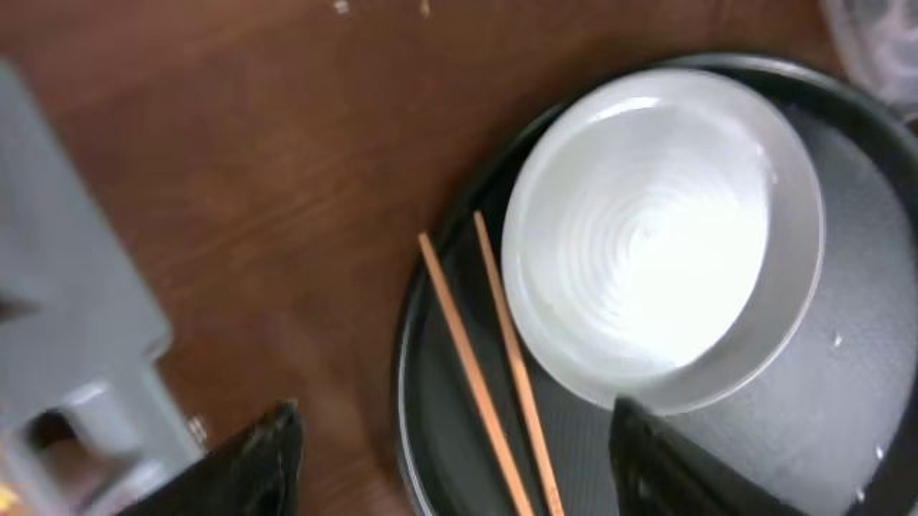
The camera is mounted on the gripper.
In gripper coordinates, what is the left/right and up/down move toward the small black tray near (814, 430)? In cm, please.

right by 23.6 centimetres / down by 16.5 centimetres

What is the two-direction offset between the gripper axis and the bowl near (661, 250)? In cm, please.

right by 12.0 centimetres / down by 4.4 centimetres

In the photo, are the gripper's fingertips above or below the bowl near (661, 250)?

below

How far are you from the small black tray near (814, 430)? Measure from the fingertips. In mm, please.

~327 millimetres

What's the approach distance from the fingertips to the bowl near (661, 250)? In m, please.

~0.179 metres

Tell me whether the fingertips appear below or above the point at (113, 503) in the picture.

above

